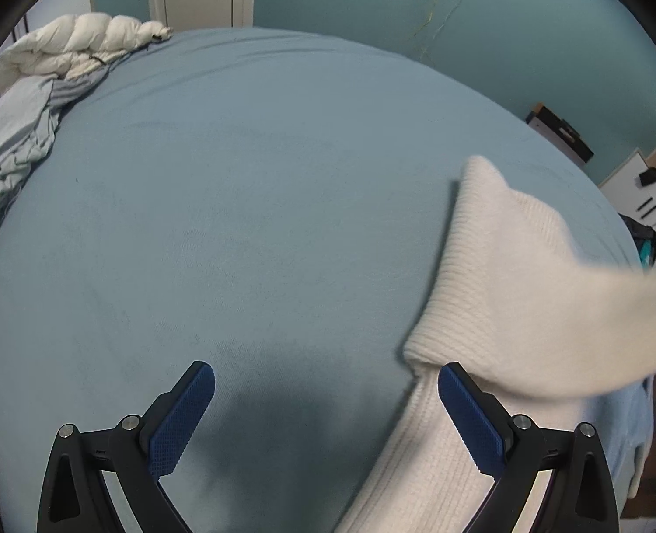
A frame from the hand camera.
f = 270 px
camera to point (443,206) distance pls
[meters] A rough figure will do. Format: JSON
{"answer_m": 0.20}

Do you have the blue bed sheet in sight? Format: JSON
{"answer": true}

